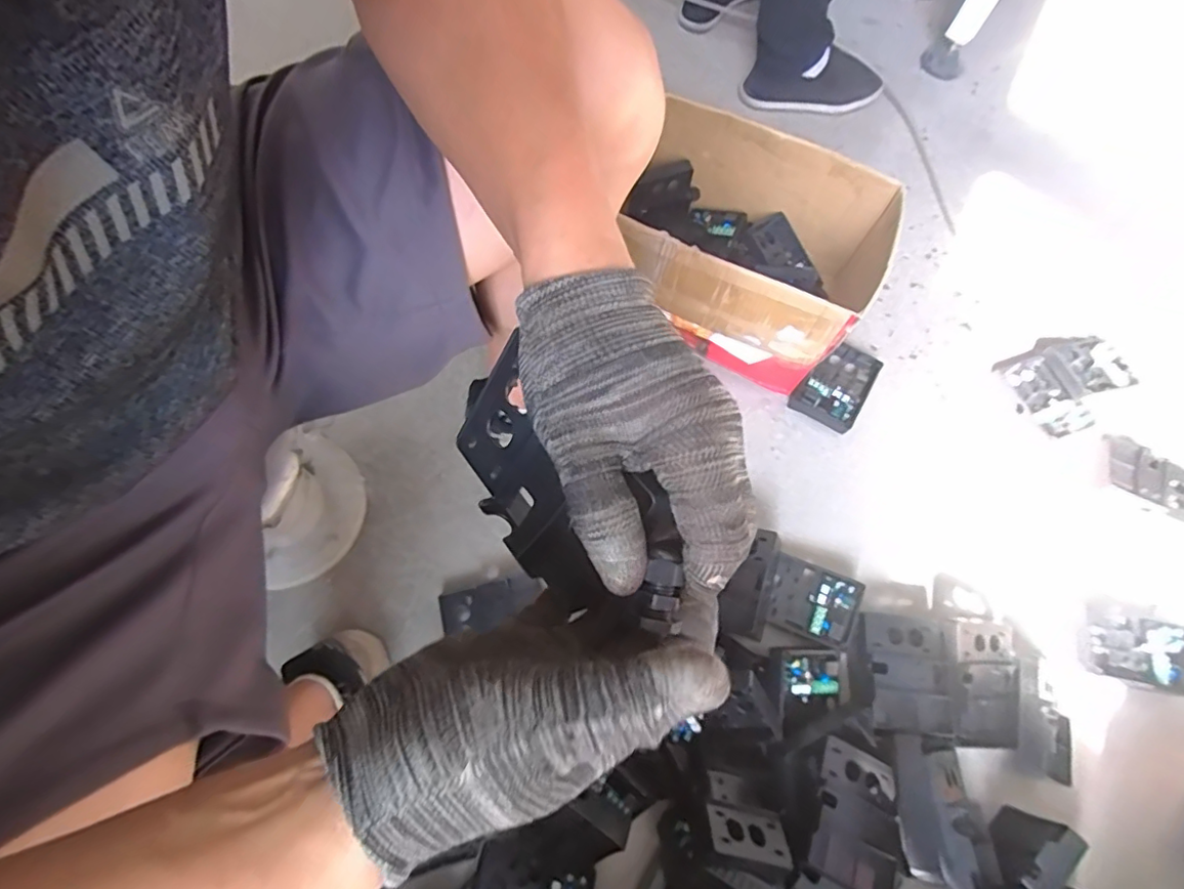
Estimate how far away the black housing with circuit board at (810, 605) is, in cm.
70.6
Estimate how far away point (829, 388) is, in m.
0.810
